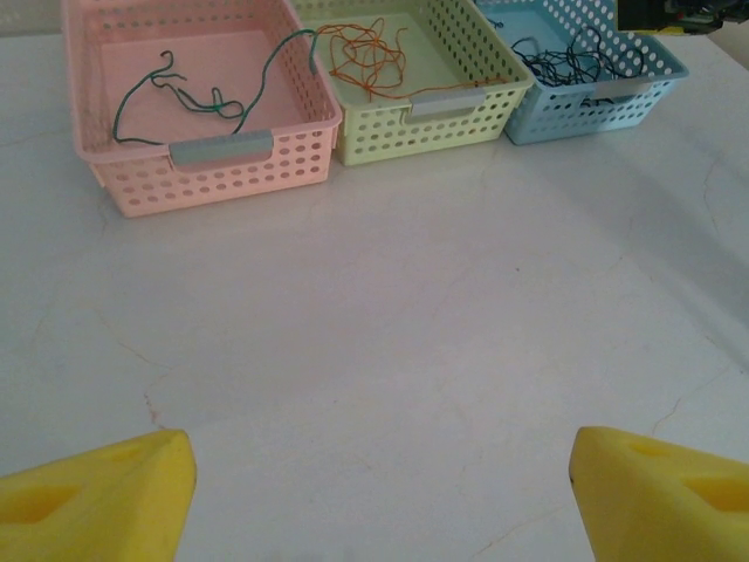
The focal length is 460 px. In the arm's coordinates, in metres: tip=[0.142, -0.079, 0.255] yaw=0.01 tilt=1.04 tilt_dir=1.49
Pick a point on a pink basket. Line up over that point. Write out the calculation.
Pink basket: pixel (234, 186)
Going straight down, the gripper lands at: (326, 542)
Error right in the image ≈ -0.099 m
Error up in the image ≈ 0.279 m
Image right, in the arm's axes = (cos(yaw), sin(yaw)) = (cos(0.01), sin(0.01)) = (1.000, 0.010)
Image up, in the arm's axes = (-sin(yaw), cos(yaw)) = (-0.010, 1.000)
Move = error right * image right + error up * image up = -0.099 * (1.000, 0.010) + 0.279 * (-0.010, 1.000) = (-0.102, 0.278) m
Goal = tip + move = (0.142, -0.079) + (-0.102, 0.278) = (0.040, 0.199) m
Distance to move = sqrt((-0.102)^2 + 0.278^2) = 0.296 m
Lined up to begin with (within 0.02 m)? 0.296 >= 0.02, so no
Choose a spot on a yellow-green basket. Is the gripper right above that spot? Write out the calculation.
Yellow-green basket: pixel (387, 135)
Going straight down, the gripper lands at: (326, 542)
Error right in the image ≈ 0.039 m
Error up in the image ≈ 0.346 m
Image right, in the arm's axes = (cos(yaw), sin(yaw)) = (cos(0.01), sin(0.01)) = (1.000, 0.010)
Image up, in the arm's axes = (-sin(yaw), cos(yaw)) = (-0.010, 1.000)
Move = error right * image right + error up * image up = 0.039 * (1.000, 0.010) + 0.346 * (-0.010, 1.000) = (0.036, 0.346) m
Goal = tip + move = (0.142, -0.079) + (0.036, 0.346) = (0.178, 0.267) m
Distance to move = sqrt(0.036^2 + 0.346^2) = 0.348 m
Lined up (within 0.02 m)? 0.348 >= 0.02, so no
